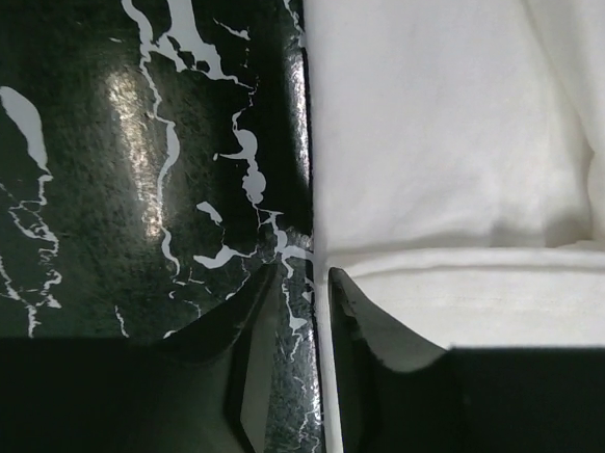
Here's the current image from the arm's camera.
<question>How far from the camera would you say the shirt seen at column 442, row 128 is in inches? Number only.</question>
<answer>5.8</answer>
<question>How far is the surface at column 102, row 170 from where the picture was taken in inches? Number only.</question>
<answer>5.5</answer>
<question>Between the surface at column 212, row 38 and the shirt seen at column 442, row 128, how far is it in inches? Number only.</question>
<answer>3.3</answer>
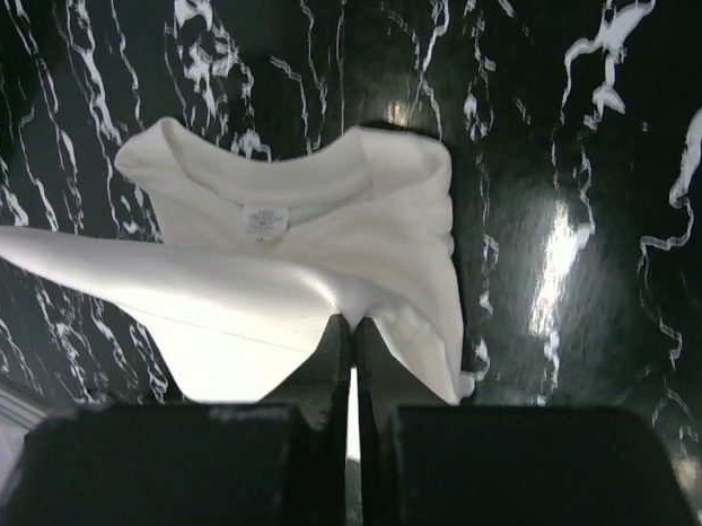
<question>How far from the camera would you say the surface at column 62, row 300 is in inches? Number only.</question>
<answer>18.3</answer>
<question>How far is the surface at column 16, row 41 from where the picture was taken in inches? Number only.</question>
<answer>12.9</answer>
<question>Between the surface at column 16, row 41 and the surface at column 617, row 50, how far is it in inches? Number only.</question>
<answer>15.5</answer>
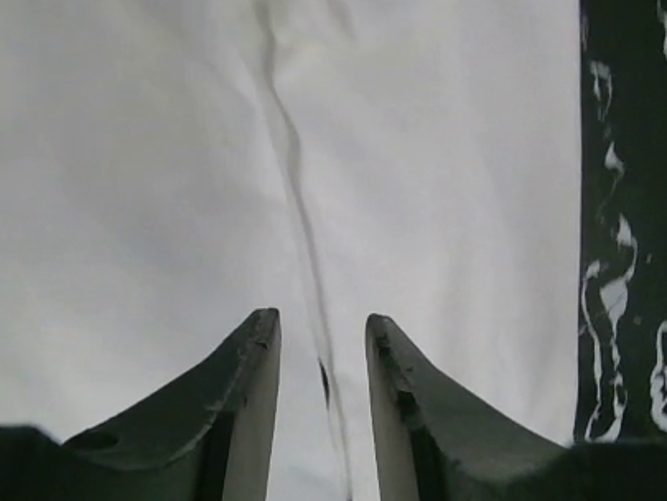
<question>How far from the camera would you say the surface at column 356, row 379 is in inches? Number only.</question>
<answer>9.6</answer>
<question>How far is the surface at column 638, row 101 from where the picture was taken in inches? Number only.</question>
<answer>9.9</answer>
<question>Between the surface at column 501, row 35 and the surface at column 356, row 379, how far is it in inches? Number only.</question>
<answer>5.4</answer>
